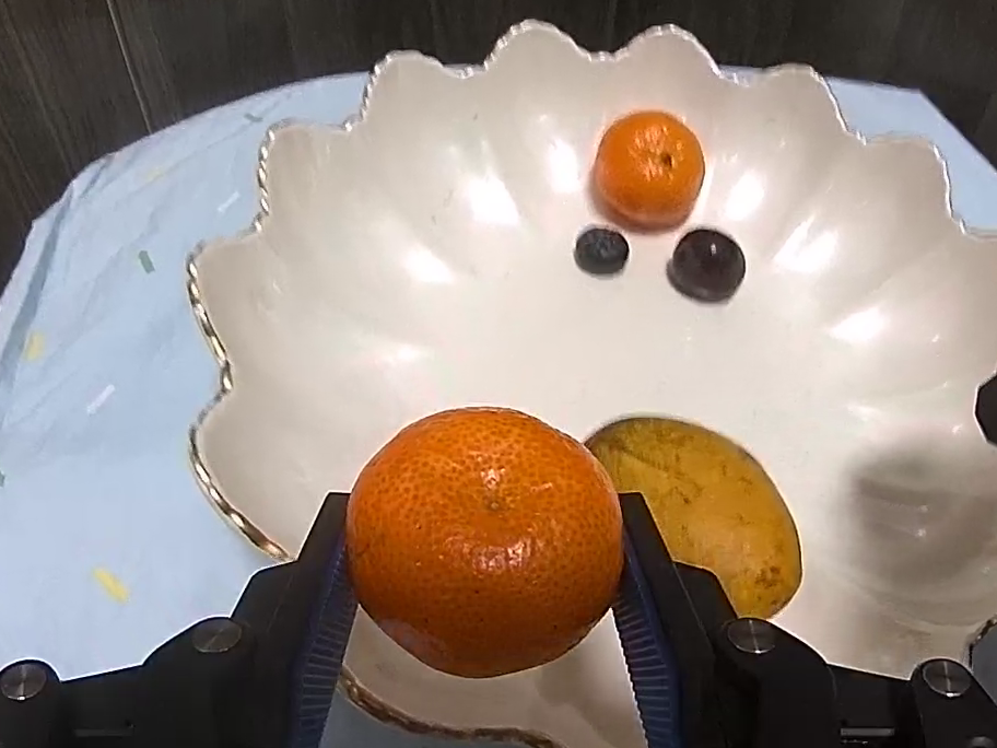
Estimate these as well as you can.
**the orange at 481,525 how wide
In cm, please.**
~4.1 centimeters

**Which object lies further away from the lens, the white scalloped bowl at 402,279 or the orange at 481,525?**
The white scalloped bowl

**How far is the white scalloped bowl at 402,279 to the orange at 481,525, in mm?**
~166 millimeters

